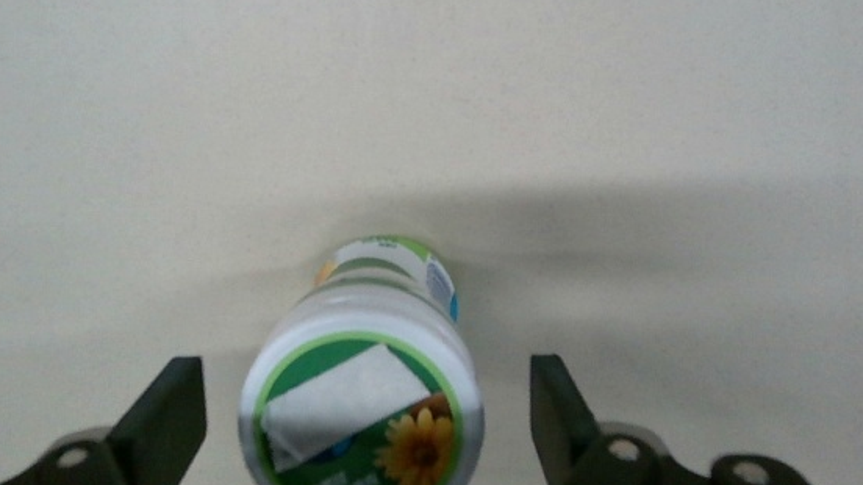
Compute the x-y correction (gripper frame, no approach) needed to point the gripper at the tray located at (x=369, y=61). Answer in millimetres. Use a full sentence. The in-plane displacement from the gripper axis to the tray located at (x=369, y=61) amounts to 4 mm left and 79 mm up.
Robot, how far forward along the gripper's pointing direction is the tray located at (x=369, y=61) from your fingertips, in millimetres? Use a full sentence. Depth-wise, along the approach, the tray located at (x=369, y=61) lies in front of the fingers by 65 mm.
